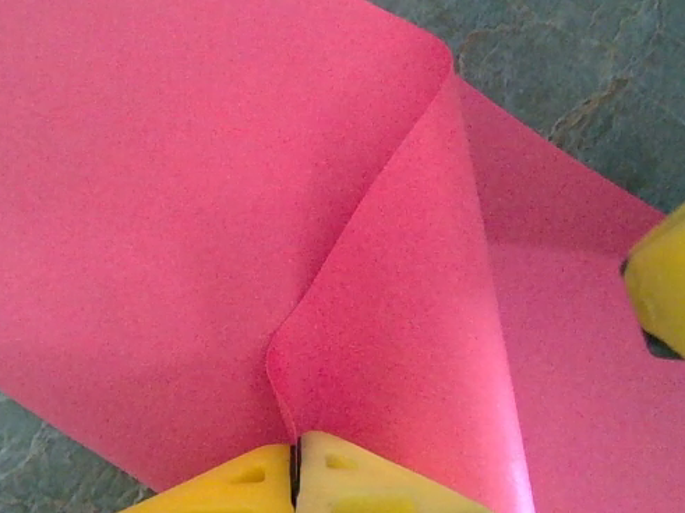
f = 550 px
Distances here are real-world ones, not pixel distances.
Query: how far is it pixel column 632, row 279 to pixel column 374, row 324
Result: approximately 0.040 m
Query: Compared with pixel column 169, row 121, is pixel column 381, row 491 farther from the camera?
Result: no
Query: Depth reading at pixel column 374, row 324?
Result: approximately 0.096 m
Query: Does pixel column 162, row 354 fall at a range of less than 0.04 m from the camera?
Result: no
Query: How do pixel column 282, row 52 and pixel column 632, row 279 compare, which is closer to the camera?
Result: pixel column 632, row 279
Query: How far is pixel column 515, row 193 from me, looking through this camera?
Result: approximately 0.113 m
